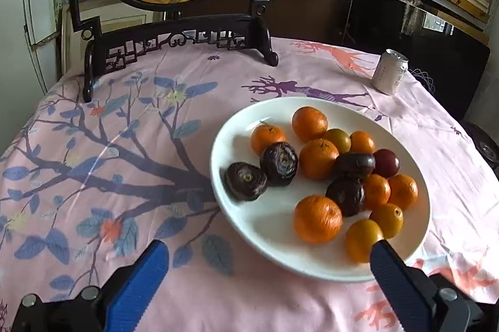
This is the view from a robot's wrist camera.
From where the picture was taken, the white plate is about 9 inches away.
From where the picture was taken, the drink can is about 17 inches away.
